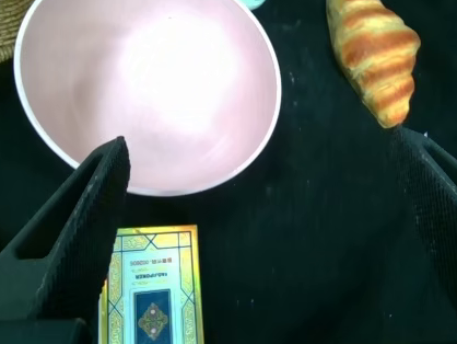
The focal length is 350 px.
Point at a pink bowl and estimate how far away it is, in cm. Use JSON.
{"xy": [145, 65], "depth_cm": 26.0}
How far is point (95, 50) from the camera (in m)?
0.239
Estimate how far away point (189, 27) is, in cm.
25.3
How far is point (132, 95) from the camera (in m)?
0.255
